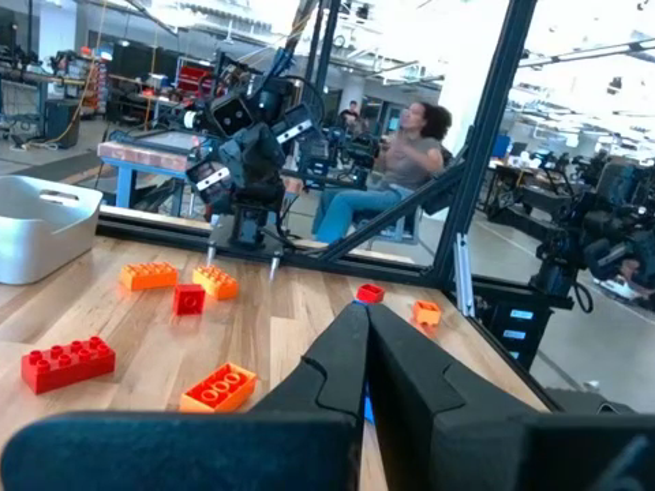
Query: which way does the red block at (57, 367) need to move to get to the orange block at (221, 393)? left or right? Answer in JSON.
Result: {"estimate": "right"}
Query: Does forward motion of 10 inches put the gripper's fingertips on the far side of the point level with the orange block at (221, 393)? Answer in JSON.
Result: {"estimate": true}
